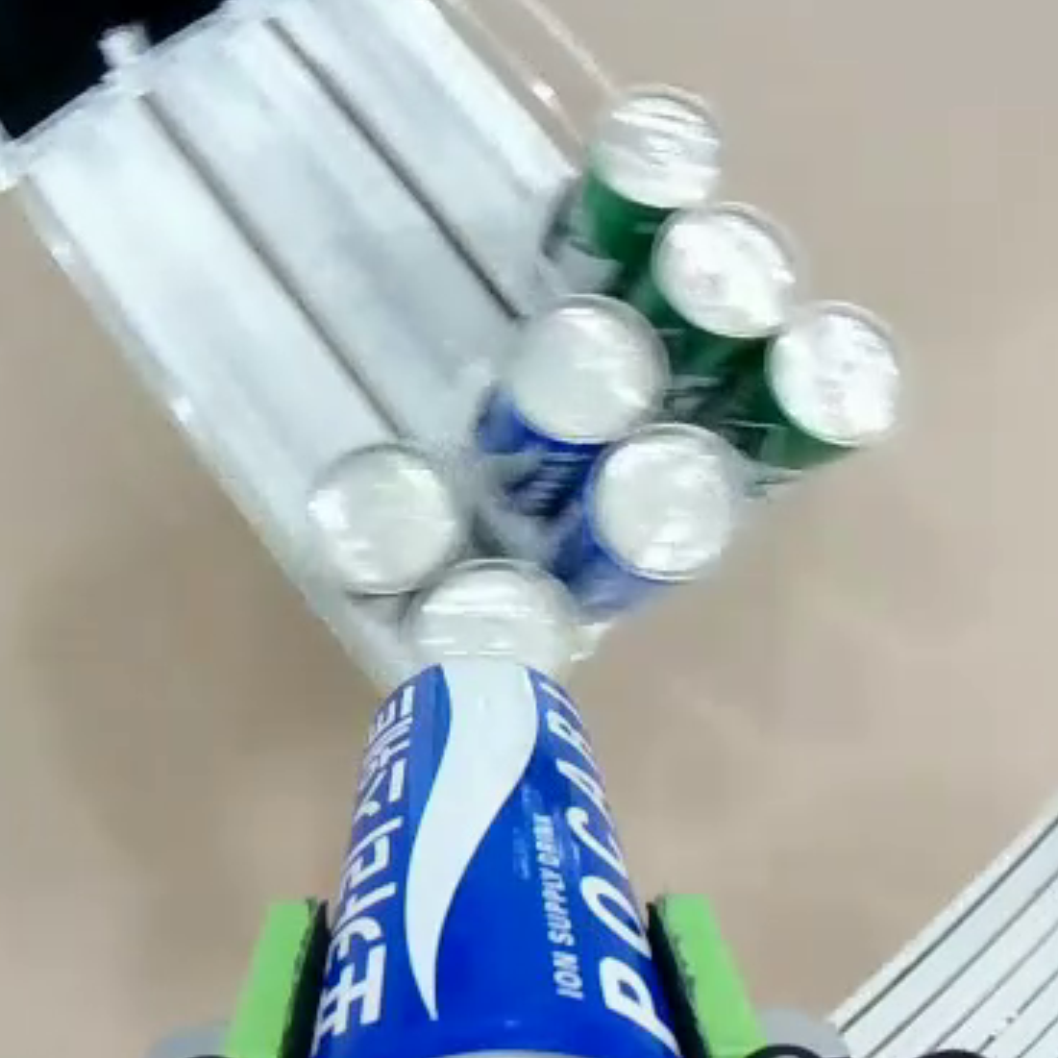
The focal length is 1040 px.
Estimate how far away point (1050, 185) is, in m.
0.507
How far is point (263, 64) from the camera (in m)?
0.467
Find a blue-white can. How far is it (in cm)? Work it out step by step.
Position in the image: (652, 523)
Endpoints: (613, 448), (679, 579)
Span in the image = √((679 - 613)² + (579 - 448)²) = 147 px
Real span ≈ 4.7 cm
Distance from the camera = focal length × real span / span in the image = 1040 × 4.7 / 147 = 33.3 cm
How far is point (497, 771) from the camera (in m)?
0.162
